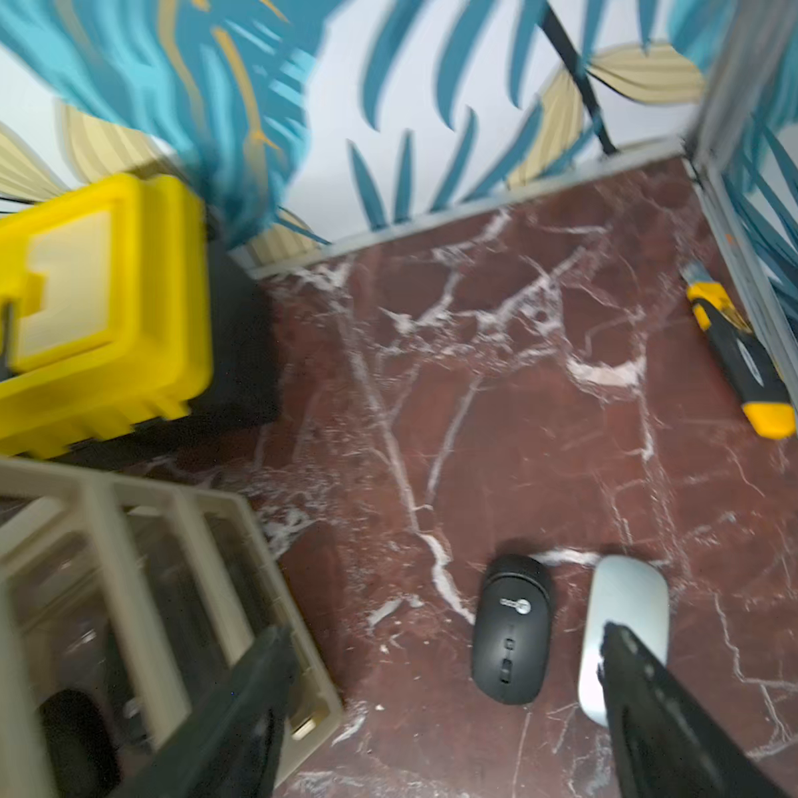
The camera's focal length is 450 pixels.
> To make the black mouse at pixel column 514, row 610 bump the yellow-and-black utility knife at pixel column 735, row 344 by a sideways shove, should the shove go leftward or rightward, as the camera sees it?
rightward
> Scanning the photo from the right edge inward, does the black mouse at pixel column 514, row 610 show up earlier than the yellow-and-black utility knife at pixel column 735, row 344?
no
